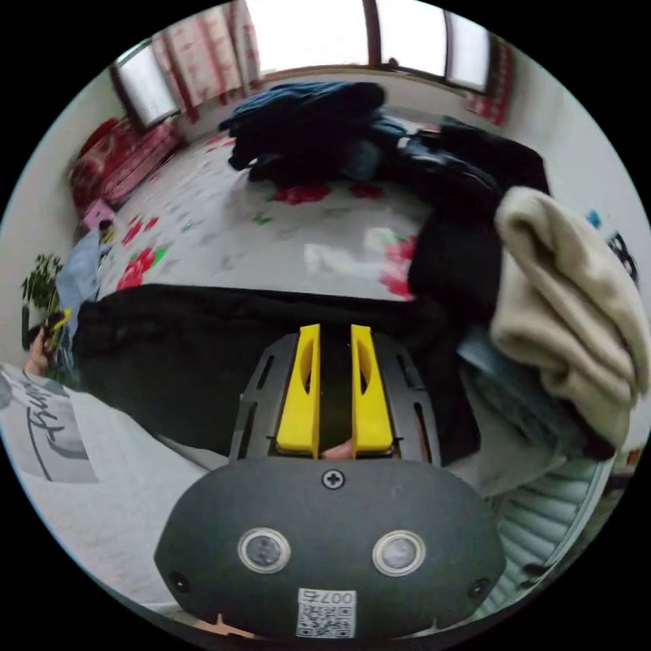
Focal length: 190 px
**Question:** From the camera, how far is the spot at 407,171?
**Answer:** 12.8in

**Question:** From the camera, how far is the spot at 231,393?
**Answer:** 10.0in

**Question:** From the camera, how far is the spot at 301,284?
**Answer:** 12.4in

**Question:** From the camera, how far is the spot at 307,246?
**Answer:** 13.5in

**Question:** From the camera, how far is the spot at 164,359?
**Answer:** 10.9in

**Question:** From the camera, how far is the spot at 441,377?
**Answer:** 9.2in

